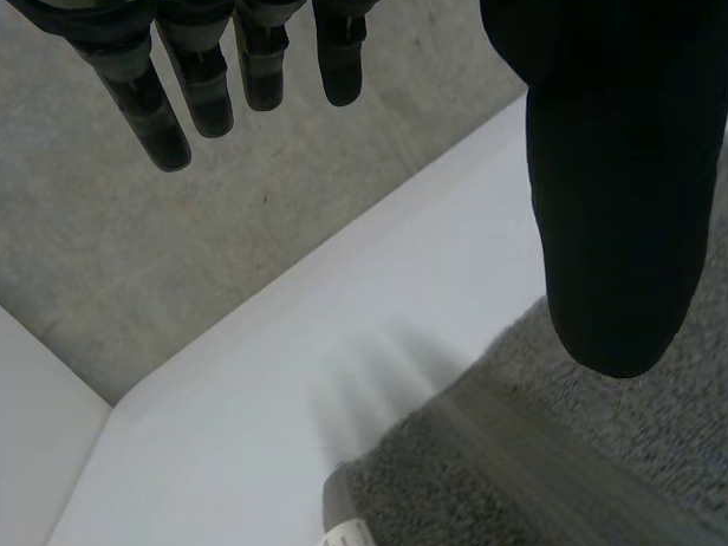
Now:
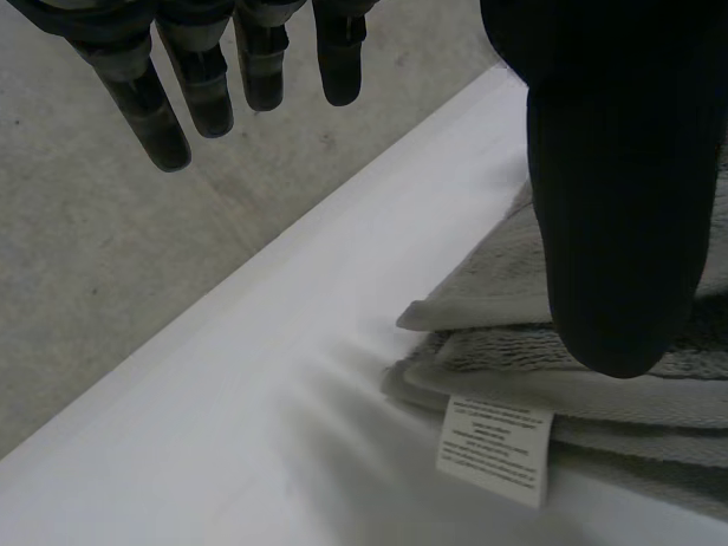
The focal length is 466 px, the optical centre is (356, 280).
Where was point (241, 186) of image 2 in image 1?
[408, 99]
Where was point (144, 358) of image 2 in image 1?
[311, 268]
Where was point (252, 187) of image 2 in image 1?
[419, 101]
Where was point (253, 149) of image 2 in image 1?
[423, 59]
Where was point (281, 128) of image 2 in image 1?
[455, 36]
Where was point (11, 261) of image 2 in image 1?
[197, 166]
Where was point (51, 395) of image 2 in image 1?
[225, 295]
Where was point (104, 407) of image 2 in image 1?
[280, 308]
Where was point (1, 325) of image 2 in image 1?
[188, 226]
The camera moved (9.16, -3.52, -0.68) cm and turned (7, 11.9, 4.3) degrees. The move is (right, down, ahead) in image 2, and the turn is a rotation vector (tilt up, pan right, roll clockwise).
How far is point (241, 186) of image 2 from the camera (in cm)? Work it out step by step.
Match in image 1: (408, 99)
Lens distortion: small
With the camera's turn undone = (408, 99) rotated by (-7, -11.9, -4.3) degrees = (300, 162)
Disparity in x = 300 - 241 = 59 px
Pixels from centre = 300 - 356 = -56 px
Depth = (focal length * move right - pixels from centre * move ahead) / disparity = (466 * 9.16 - (-56) * (-0.68)) / 59 = (4268.56 - 38.08) / 59 = 4230.48 / 59 = 71.7 cm
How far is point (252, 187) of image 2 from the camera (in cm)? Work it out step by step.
Match in image 1: (419, 101)
Lens distortion: small
With the camera's turn undone = (419, 101) rotated by (-7, -11.9, -4.3) degrees = (310, 164)
Disparity in x = 310 - 252 = 58 px
Pixels from centre = 310 - 356 = -46 px
Depth = (focal length * move right - pixels from centre * move ahead) / disparity = (466 * 9.16 - (-46) * (-0.68)) / 58 = (4268.56 - 31.28) / 58 = 4237.28 / 58 = 73.1 cm
